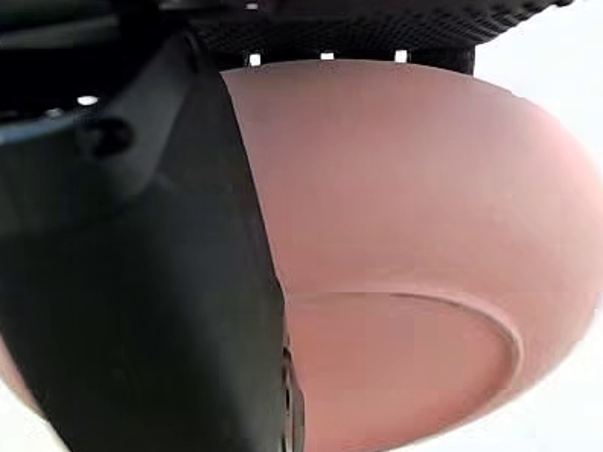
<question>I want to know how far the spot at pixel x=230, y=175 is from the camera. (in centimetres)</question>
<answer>~6.2 cm</answer>
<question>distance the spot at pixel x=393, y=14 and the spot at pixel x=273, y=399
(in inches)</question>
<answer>~2.5 in</answer>
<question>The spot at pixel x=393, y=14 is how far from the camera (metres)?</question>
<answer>~0.067 m</answer>
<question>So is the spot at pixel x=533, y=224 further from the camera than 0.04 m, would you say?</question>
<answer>yes</answer>
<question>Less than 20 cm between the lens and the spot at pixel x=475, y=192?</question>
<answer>yes</answer>
